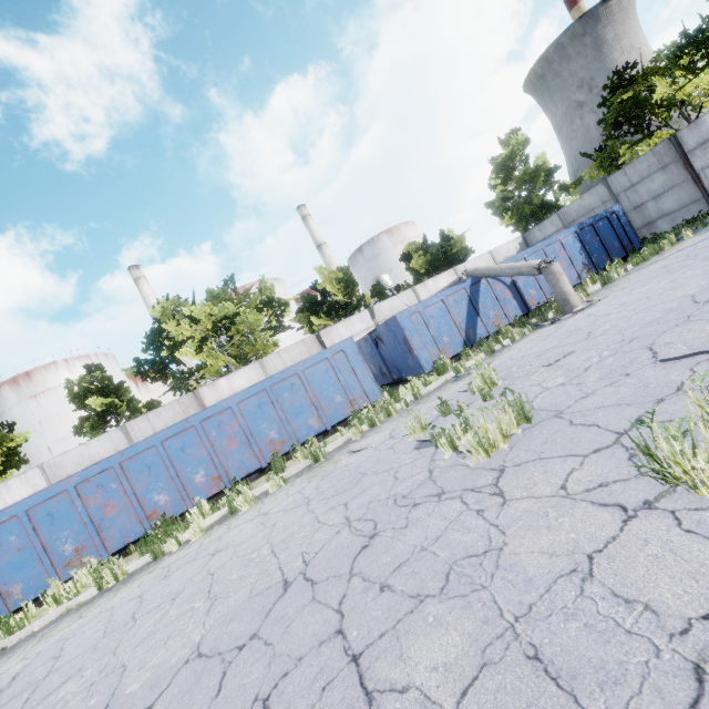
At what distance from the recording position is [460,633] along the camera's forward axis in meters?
1.96

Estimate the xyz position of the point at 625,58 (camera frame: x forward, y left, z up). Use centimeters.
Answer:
(7500, -5730, 6270)

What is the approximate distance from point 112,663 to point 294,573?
7.06 ft

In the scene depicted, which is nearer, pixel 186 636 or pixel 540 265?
pixel 186 636

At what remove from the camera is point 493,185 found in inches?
962

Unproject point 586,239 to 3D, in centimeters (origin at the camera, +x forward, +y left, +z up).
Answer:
(1411, -924, 456)

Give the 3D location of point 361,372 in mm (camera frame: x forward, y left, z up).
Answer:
(10633, -216, -548)

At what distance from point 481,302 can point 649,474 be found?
34.2ft

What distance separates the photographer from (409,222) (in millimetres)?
56188

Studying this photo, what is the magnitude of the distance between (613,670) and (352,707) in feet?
4.17

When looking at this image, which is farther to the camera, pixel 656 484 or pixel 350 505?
pixel 350 505

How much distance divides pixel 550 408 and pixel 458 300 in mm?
8128

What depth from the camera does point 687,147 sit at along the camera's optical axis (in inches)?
566

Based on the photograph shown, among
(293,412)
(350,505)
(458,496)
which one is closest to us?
(458,496)

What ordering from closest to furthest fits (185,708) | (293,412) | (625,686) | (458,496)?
(625,686) < (185,708) < (458,496) < (293,412)

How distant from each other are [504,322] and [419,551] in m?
10.9

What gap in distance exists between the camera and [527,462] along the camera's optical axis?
333 cm

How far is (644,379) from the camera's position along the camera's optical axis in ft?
12.3

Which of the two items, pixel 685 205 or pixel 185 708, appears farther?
pixel 685 205

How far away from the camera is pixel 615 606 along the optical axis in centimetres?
168

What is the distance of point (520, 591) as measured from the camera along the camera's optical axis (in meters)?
2.02

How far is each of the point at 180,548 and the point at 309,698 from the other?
578 centimetres

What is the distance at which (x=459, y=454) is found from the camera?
4.32m
